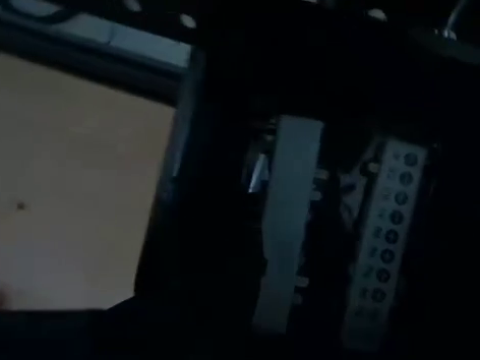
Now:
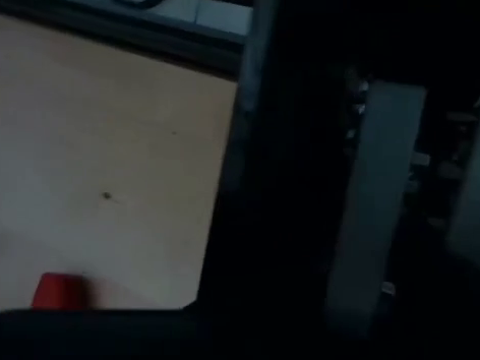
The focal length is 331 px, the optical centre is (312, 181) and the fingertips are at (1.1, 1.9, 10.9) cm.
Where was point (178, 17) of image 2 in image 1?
[89, 37]
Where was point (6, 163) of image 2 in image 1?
out of view
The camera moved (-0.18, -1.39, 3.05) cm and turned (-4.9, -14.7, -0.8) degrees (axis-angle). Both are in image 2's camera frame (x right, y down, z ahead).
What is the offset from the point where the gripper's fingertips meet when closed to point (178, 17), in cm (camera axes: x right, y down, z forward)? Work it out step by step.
Match in image 1: (89, 37)
Lens distortion: small, but the parallax is too slight for a reliable depth
Depth by eye: about 19.7 cm
Right of the camera: about -8.1 cm
Down from the camera: about -9.9 cm
Offset = (right, down, depth) - fingertips = (-8.1, -9.9, 19.7) - (1.1, 1.9, 10.9) = (-9.2, -11.8, 8.8) cm
Is that point where the fingertips would close? no
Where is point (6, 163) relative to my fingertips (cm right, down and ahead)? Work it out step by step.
Match in image 1: out of view, so can't triangulate
Depth by eye: about 20.2 cm
Right of the camera: about -19.0 cm
Down from the camera: about -1.1 cm
Offset = (right, down, depth) - fingertips = (-19.0, -1.1, 20.2) - (1.1, 1.9, 10.9) = (-20.1, -3.0, 9.3) cm
Is that point where the fingertips would close? no
